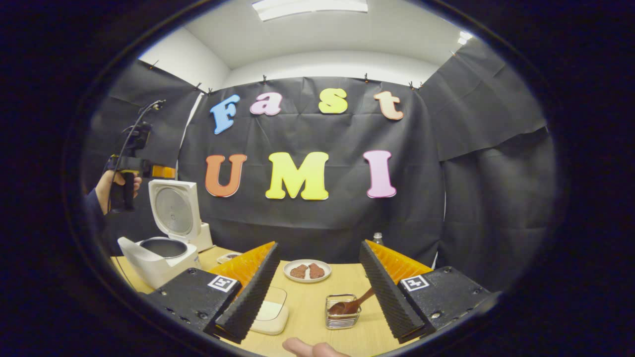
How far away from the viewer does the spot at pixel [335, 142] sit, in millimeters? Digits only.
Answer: 881
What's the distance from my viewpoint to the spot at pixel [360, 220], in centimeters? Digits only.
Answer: 78.8
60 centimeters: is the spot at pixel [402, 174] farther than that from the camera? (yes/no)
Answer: yes
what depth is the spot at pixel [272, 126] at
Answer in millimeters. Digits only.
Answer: 901
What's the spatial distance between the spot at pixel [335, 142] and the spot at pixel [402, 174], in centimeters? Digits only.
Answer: 44.1
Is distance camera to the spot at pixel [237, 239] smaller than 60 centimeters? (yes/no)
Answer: no
